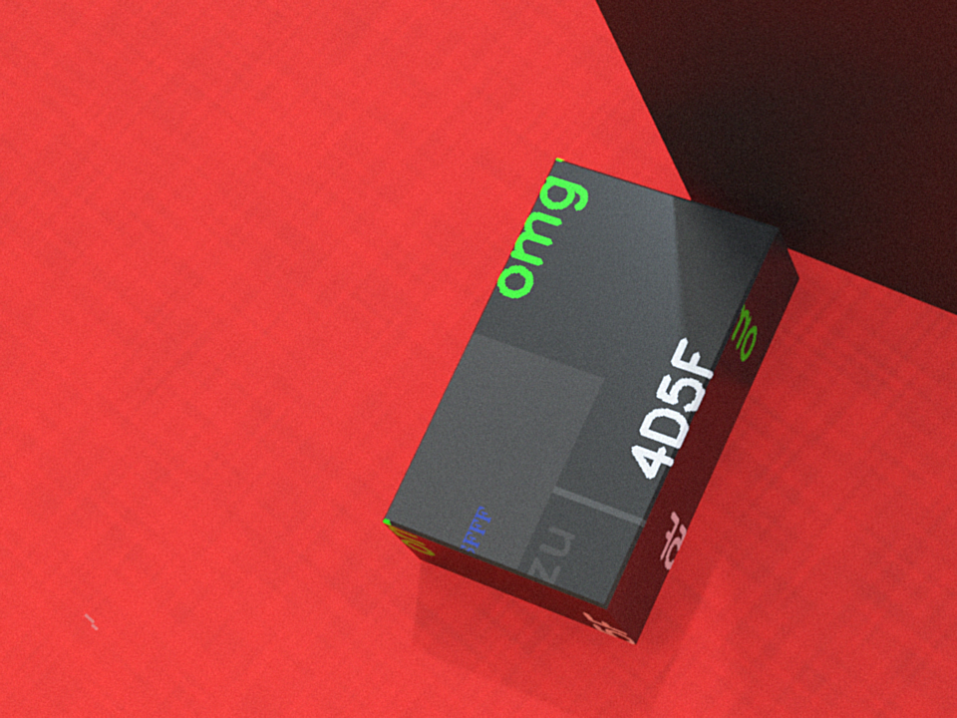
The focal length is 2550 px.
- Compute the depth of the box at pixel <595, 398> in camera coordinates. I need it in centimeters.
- 56.7 centimetres.
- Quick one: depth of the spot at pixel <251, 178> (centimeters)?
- 65.0 centimetres.
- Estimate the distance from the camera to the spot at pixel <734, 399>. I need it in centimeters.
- 58.1 centimetres.
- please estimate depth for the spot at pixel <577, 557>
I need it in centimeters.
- 55.4 centimetres.
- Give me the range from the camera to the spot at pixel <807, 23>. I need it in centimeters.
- 47.5 centimetres.
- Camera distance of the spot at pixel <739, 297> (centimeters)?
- 56.7 centimetres.
